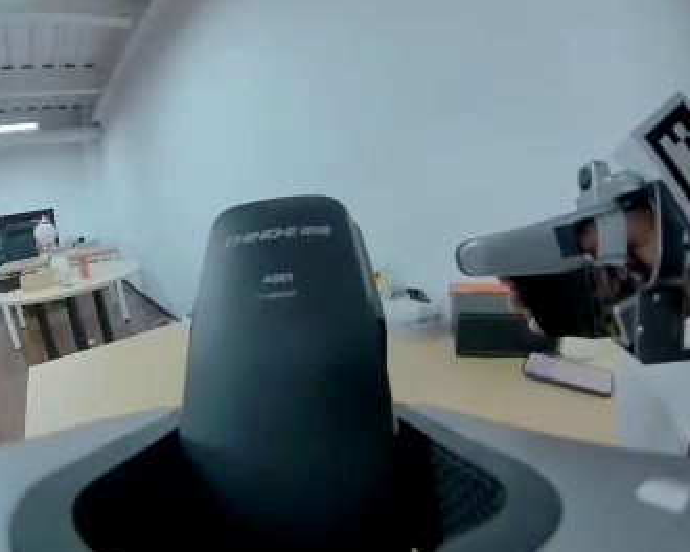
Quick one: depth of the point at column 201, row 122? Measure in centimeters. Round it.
Around 157 cm.
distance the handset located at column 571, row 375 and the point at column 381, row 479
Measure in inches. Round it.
My estimate is 23 in.
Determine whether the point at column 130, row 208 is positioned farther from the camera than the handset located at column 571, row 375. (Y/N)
Y
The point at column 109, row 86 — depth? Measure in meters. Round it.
The point at column 109, row 86 sits about 2.60 m away.
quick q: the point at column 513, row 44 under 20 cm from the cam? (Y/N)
N
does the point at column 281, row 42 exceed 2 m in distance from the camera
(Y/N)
N
